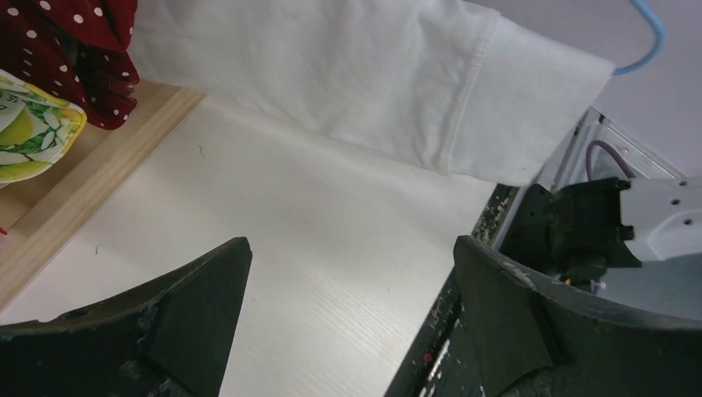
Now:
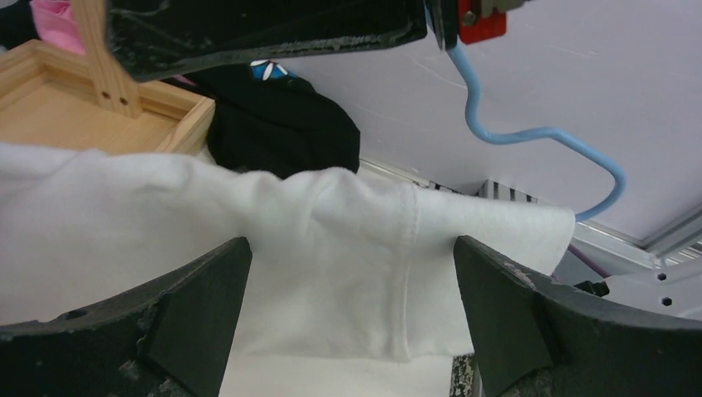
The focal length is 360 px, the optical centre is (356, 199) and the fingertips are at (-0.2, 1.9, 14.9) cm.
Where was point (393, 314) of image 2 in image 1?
[449, 126]
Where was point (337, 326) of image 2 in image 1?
[403, 126]
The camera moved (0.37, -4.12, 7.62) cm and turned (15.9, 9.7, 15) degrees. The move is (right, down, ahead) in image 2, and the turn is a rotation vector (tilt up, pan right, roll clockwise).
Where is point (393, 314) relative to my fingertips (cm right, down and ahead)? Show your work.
In image 1: (449, 126)
Lens distortion: small
With the camera's turn undone = (449, 126) rotated by (-15.9, -9.7, -15) degrees = (377, 214)
Shift in y = 214 - 314 = -100 px
Pixels from centre = 214 - 199 = 15 px
Depth = (focal length * move down - pixels from centre * move ahead) / shift = (360 * (-4.12) - 15 * 7.62) / (-100) = (-1483.2 - 114.3) / (-100) = -1597.5 / (-100) = 16.0 cm
Right of the camera = (x - centre x) * depth / focal length = (393 - 356) * 16.0 / 360 = 1.6 cm
Down from the camera = (y - centre y) * depth / focal length = (314 - 199) * 16.0 / 360 = 5.1 cm
Offset = (right, down, depth) - fingertips = (1.6, 5.1, 16.0) - (-0.2, 1.9, 14.9) = (1.8, 3.2, 1.1) cm
Is that point where the fingertips would close? no
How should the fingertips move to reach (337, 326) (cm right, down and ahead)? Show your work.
In image 1: (403, 126)
Lens distortion: small
With the camera's turn undone = (403, 126) rotated by (-15.9, -9.7, -15) degrees = (335, 225)
Shift in y = 225 - 326 = -101 px
Pixels from centre = 225 - 199 = 26 px
Depth = (focal length * move down - pixels from centre * move ahead) / shift = (360 * (-4.12) - 26 * 7.62) / (-101) = (-1483.2 - 198.12) / (-101) = -1681.32 / (-101) = 16.6 cm
Right of the camera = (x - centre x) * depth / focal length = (337 - 356) * 16.6 / 360 = -0.9 cm
Down from the camera = (y - centre y) * depth / focal length = (326 - 199) * 16.6 / 360 = 5.9 cm
Offset = (right, down, depth) - fingertips = (-0.9, 5.9, 16.6) - (-0.2, 1.9, 14.9) = (-0.7, 4.0, 1.7) cm
Is that point where the fingertips would close? no
